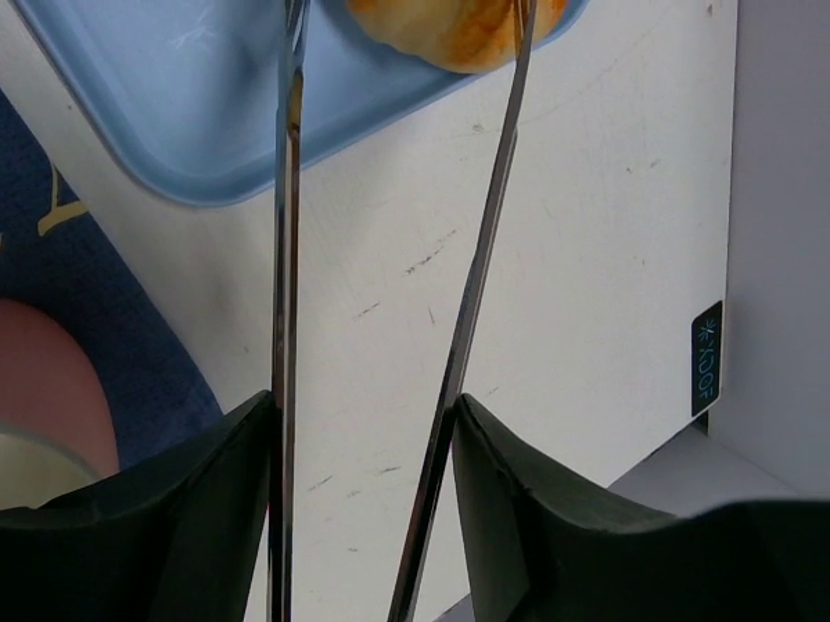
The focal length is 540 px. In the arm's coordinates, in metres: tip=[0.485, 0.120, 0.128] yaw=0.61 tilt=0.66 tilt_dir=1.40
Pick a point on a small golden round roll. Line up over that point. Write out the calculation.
Small golden round roll: at (462, 35)
Going straight down, the gripper lands at: (253, 285)
Gap right in the image ≈ 0.073 m
Gap up in the image ≈ 0.096 m
Image right, in the arm's axes = (cos(yaw), sin(yaw)) = (cos(0.61), sin(0.61)) = (0.820, 0.573)
Image up, in the arm's axes = (-sin(yaw), cos(yaw)) = (-0.573, 0.820)
Move = gap right × image right + gap up × image up = 0.073 × (0.820, 0.573) + 0.096 × (-0.573, 0.820) = (0.005, 0.121) m
Goal = tip + move = (0.485, 0.120) + (0.005, 0.121) = (0.490, 0.241) m
Length of the move = √(0.005² + 0.121²) = 0.121 m
Already lined up (within 0.02 m)? 0.121 ≥ 0.02, so no
